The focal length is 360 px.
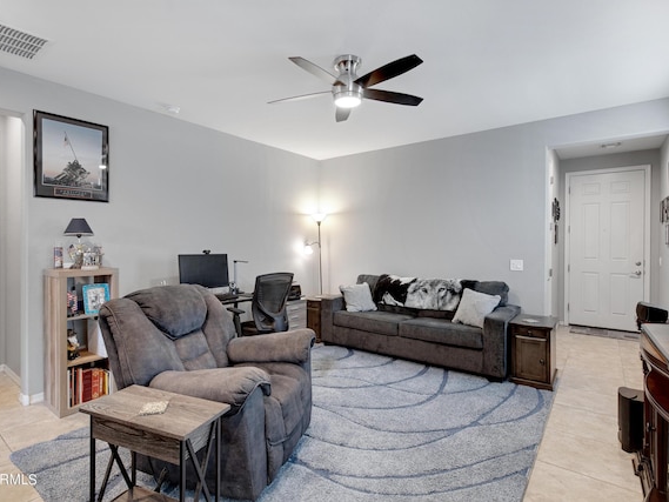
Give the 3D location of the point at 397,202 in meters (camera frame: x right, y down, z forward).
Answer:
(0.91, -0.69, 5.20)

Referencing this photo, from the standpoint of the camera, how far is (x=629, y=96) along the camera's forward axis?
349 centimetres

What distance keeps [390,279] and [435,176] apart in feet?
4.89

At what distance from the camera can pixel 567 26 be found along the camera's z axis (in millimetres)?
2340

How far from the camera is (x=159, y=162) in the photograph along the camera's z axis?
3.83 metres

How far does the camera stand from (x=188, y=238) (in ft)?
13.5

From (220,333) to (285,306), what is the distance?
59.2 inches

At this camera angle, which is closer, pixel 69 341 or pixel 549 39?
pixel 549 39

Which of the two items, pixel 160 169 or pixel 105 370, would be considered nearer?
pixel 105 370

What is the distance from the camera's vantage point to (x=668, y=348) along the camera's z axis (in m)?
1.46

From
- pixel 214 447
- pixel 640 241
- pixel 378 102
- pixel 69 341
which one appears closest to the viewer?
pixel 214 447

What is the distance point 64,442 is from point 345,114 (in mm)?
3202

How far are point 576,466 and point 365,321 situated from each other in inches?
95.8

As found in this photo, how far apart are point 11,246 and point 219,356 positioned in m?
2.77

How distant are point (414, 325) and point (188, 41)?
3280 mm

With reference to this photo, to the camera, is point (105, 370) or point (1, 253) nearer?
point (105, 370)

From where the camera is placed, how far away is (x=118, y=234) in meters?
3.49

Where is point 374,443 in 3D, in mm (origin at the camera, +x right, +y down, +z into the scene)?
(263, 1271, 2390)

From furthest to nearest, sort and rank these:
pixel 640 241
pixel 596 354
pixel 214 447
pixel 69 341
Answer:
pixel 640 241 > pixel 596 354 > pixel 69 341 > pixel 214 447

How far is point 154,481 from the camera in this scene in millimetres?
2010

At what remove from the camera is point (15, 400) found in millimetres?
3095

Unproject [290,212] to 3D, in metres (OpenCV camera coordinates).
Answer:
(-0.66, -0.59, 5.51)

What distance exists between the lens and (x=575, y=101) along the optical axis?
3586 millimetres
